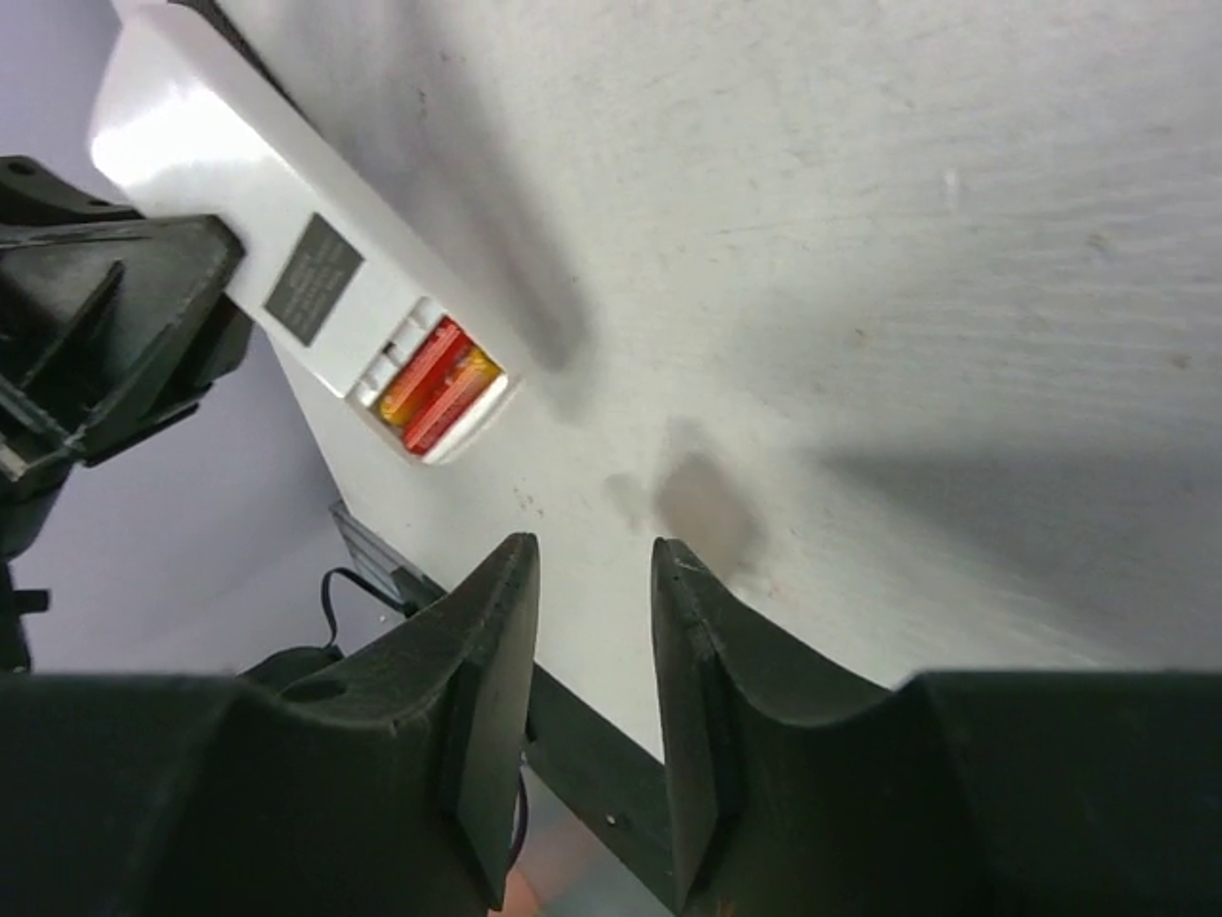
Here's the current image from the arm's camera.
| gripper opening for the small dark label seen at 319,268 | 17mm |
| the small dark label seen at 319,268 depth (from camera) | 195mm |
